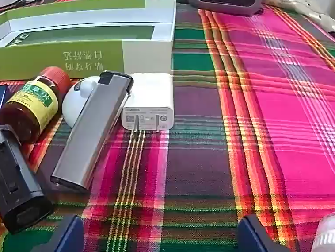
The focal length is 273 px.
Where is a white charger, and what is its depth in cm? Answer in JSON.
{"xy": [149, 105], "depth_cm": 16.1}
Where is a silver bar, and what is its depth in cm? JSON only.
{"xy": [89, 135], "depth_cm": 14.4}
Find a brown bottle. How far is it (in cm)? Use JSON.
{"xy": [33, 110], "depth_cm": 15.1}
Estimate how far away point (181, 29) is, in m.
0.31
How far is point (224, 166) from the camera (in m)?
0.15
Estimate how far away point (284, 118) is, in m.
0.18
